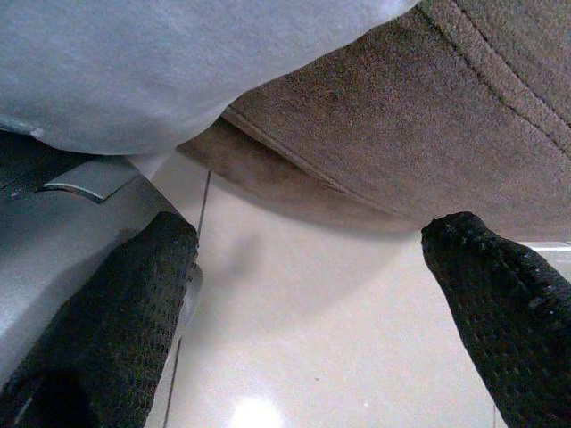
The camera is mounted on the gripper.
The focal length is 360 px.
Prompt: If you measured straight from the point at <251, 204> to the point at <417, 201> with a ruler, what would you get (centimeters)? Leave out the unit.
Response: 22.7

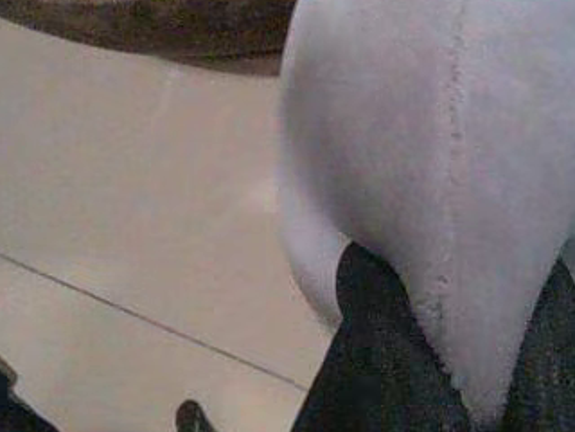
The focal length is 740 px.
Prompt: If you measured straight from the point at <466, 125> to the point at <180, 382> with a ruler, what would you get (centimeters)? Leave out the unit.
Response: 73.9

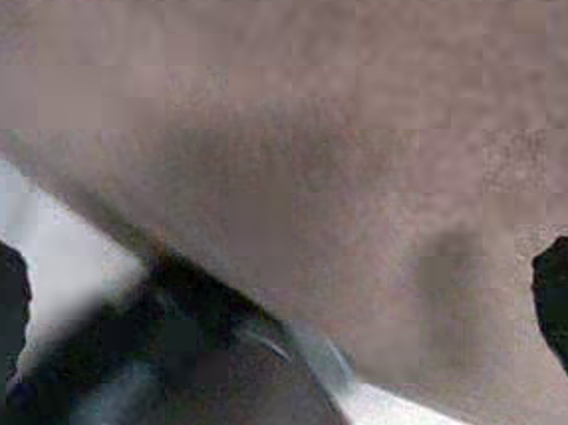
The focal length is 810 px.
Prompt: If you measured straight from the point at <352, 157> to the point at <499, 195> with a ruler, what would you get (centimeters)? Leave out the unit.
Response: 2.2

